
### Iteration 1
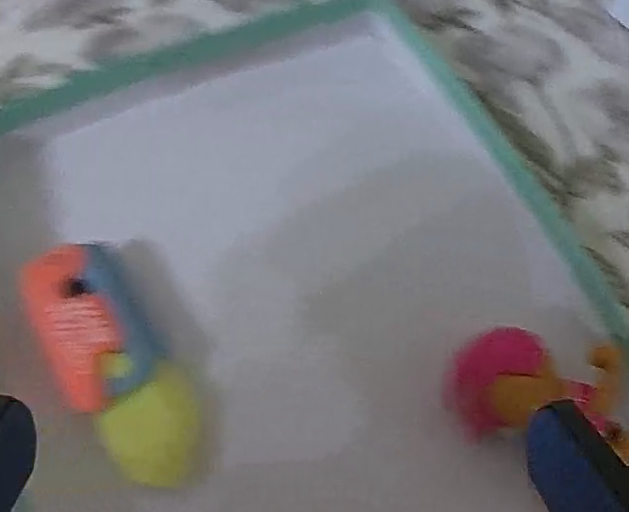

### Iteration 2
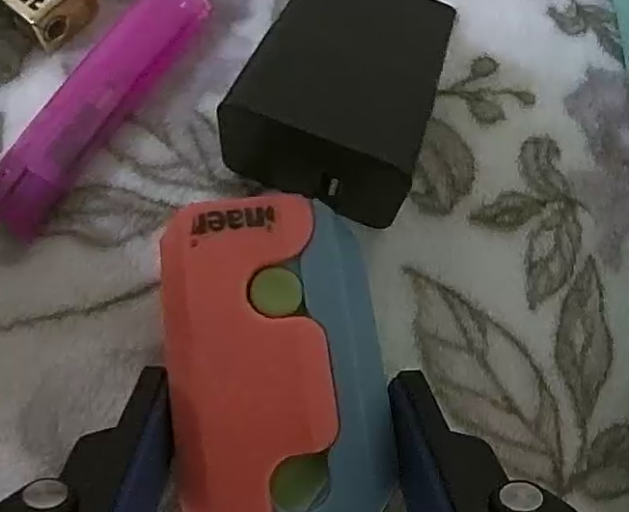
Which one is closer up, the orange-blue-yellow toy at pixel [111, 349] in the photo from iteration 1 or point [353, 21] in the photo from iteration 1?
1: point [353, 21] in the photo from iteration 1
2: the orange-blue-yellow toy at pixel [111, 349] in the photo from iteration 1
2

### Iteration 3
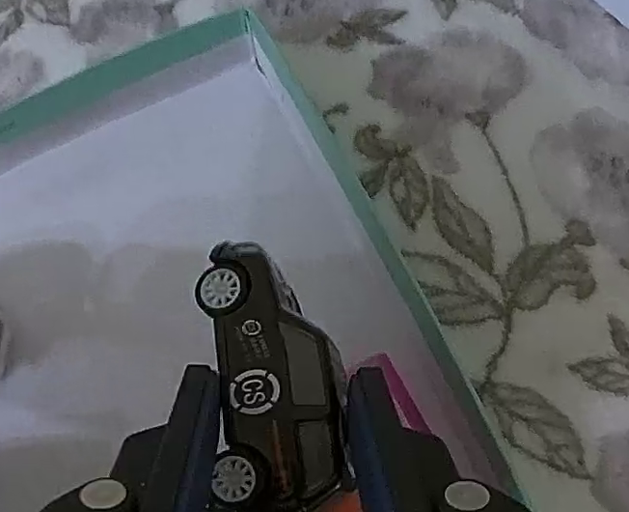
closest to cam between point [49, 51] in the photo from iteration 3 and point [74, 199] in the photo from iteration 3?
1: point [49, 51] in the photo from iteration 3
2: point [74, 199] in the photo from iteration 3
2
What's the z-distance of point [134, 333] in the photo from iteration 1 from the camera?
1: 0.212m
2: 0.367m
1
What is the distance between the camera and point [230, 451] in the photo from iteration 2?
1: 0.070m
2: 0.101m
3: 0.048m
2
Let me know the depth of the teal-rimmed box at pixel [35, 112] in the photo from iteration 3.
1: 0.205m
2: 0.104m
1
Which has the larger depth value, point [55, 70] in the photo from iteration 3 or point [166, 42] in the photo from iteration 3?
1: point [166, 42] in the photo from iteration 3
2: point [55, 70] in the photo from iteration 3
2
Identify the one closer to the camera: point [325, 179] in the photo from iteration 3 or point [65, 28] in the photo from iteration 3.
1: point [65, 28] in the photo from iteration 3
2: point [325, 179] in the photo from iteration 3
2
